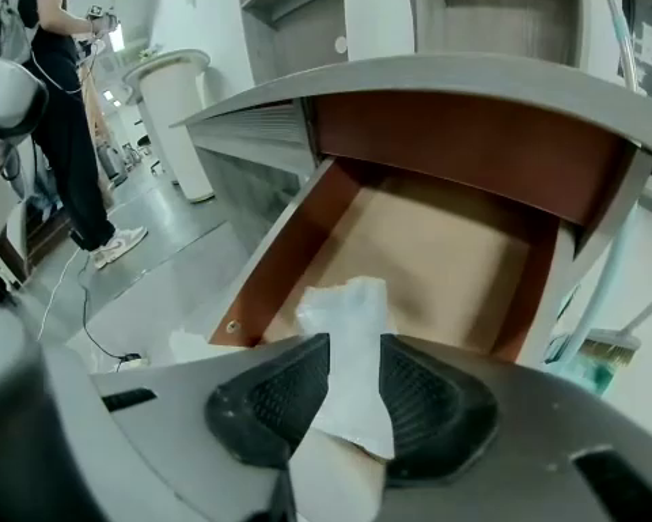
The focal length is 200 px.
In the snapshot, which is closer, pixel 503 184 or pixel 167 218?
pixel 503 184

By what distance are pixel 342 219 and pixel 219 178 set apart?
0.636 meters

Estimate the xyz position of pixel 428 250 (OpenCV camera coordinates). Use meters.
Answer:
(0.088, -0.008, 0.163)

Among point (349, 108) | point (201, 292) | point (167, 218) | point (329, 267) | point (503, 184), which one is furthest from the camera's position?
point (167, 218)

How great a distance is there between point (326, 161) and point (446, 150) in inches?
4.36

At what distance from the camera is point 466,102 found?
6.6 centimetres

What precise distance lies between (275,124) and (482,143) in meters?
0.189

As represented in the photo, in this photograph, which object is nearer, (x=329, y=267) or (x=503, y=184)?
(x=503, y=184)

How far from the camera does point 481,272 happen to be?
5.42 inches

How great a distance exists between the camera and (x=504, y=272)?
0.128 metres

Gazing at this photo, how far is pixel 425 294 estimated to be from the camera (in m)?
0.155

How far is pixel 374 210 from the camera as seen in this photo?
0.199 meters

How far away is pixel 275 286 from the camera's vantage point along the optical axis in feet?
0.631

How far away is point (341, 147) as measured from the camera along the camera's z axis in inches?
5.84

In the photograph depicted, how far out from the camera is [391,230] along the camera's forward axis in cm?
18.4

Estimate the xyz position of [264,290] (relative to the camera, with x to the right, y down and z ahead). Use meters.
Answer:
(-0.056, 0.027, 0.184)

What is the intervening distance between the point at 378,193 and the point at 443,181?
0.069m

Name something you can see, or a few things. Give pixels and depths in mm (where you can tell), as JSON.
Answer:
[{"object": "person", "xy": [64, 99]}, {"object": "crumpled white paper", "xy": [345, 331]}, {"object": "open desk drawer", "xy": [442, 261], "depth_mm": 155}]
